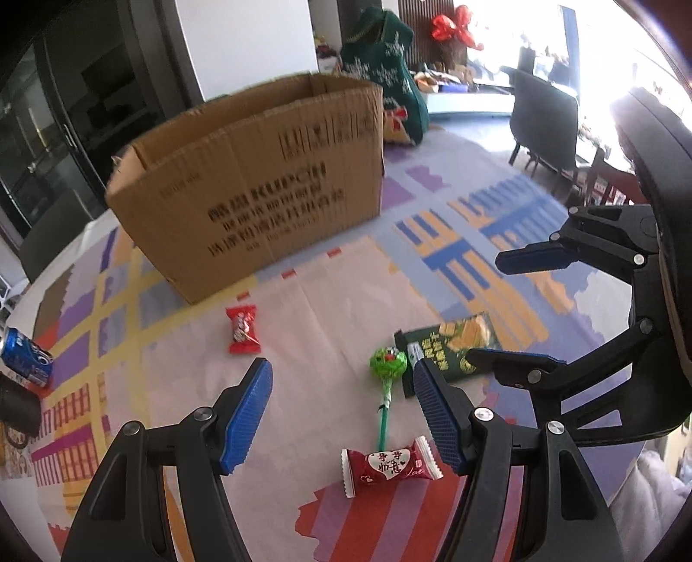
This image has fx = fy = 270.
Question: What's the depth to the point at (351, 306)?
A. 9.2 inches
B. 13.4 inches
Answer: A

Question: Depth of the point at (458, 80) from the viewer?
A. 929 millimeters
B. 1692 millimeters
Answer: B

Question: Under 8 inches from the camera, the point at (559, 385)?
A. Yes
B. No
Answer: A

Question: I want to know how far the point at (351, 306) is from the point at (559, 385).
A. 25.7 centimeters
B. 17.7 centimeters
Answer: B

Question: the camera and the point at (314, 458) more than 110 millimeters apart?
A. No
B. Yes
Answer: B

